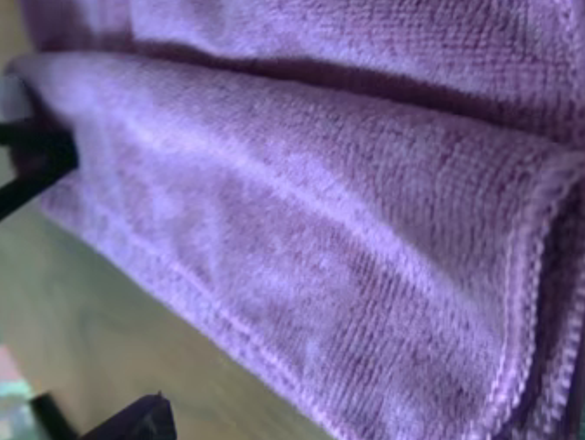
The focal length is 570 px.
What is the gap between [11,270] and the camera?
63.5cm

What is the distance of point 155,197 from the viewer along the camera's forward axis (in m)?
0.215

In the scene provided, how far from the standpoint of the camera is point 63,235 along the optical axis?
394mm

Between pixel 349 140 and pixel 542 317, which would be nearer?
pixel 542 317

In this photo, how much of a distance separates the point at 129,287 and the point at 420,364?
0.218 metres

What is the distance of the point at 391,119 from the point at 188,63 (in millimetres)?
97

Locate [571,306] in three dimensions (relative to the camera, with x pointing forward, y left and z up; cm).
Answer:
(8.5, -4.5, -1.4)

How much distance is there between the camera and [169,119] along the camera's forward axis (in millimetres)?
180

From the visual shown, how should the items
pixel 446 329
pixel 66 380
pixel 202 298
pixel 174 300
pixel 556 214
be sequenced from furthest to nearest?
pixel 66 380 > pixel 174 300 > pixel 202 298 > pixel 446 329 > pixel 556 214

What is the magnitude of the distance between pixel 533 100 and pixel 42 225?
419 mm

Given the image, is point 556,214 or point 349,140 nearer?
point 556,214

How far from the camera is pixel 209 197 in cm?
18.1

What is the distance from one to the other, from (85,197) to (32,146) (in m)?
0.032

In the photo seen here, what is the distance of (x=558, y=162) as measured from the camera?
8.1 centimetres

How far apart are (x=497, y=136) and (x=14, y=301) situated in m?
0.686

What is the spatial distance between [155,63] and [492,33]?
0.431 ft

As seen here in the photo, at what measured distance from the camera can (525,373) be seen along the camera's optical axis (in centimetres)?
8.9

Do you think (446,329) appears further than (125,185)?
No

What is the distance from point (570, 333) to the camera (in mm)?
86

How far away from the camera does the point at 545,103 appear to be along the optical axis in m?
0.086

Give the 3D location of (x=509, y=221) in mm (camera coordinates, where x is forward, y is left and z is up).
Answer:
(86, -34, 0)

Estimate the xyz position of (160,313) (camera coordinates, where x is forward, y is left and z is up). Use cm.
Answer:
(27.5, 6.1, -4.4)

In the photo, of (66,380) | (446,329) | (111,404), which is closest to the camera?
(446,329)
